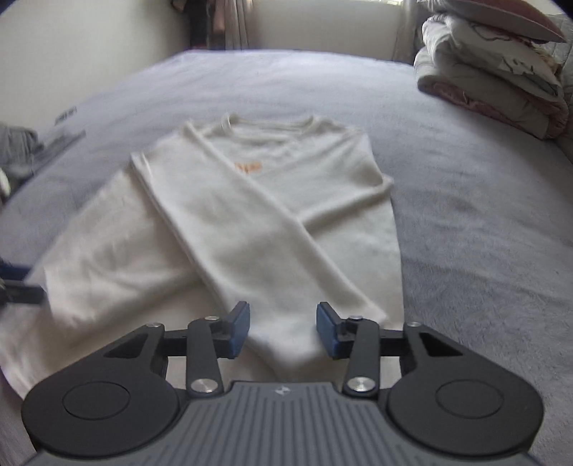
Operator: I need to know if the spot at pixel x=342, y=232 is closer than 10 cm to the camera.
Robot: no
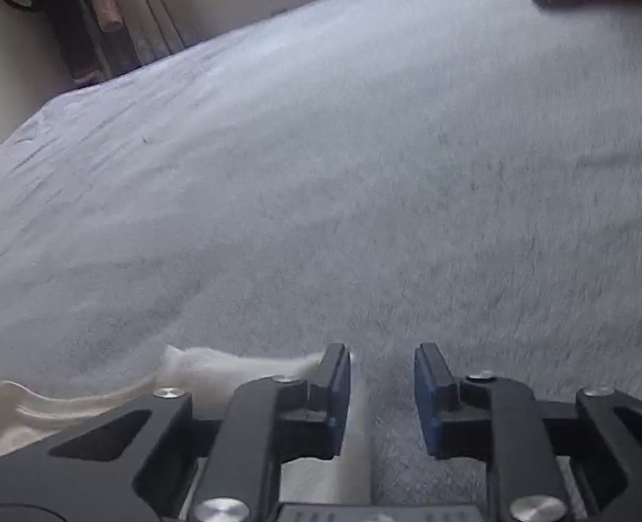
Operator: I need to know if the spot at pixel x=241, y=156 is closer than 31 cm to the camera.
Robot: no
